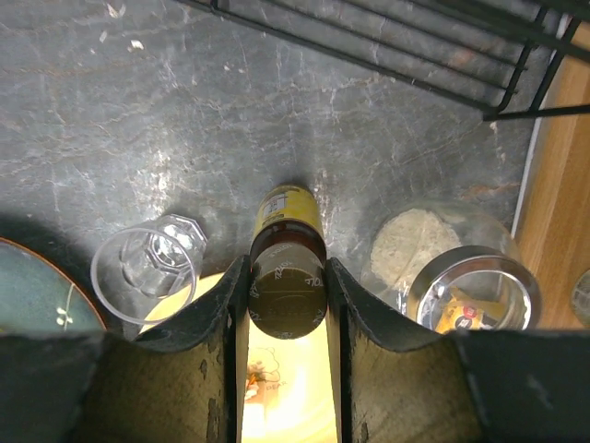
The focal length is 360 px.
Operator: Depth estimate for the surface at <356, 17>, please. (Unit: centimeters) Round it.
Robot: About 25cm
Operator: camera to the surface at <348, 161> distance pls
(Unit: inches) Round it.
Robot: About 11in
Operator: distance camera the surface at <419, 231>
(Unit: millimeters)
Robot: About 253mm
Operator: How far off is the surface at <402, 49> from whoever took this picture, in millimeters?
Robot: About 254mm
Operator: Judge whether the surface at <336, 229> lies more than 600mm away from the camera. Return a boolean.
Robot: False
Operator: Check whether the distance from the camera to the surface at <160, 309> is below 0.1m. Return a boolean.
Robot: False
